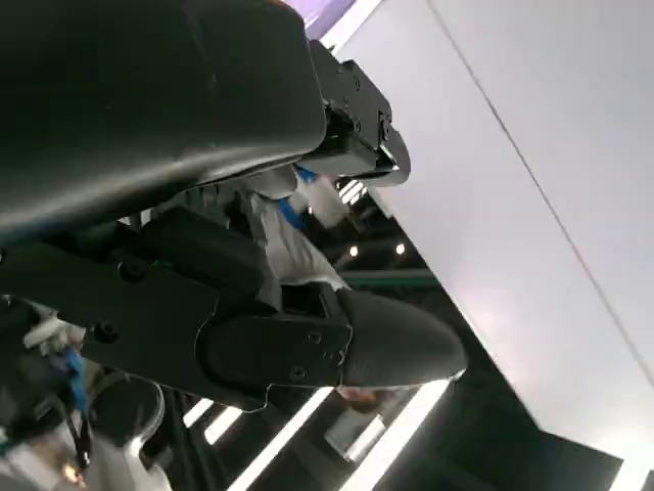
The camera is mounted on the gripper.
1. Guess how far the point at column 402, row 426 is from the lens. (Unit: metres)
1.769 m
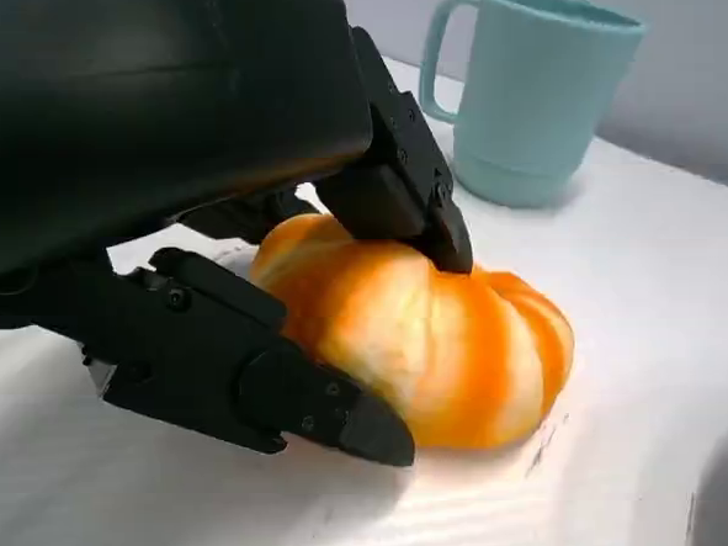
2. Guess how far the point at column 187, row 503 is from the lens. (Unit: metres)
0.134 m
